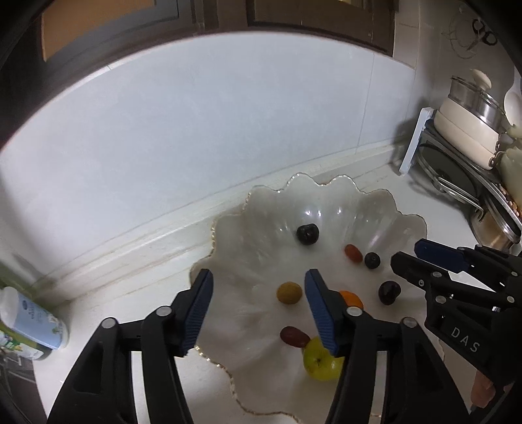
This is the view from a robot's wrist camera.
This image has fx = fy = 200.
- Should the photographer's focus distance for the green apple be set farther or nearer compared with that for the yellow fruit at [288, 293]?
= nearer
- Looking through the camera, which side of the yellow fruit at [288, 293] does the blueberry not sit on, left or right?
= left
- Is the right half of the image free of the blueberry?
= no
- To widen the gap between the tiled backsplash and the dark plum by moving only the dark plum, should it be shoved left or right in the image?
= right
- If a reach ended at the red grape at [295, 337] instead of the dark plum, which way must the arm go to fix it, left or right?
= right
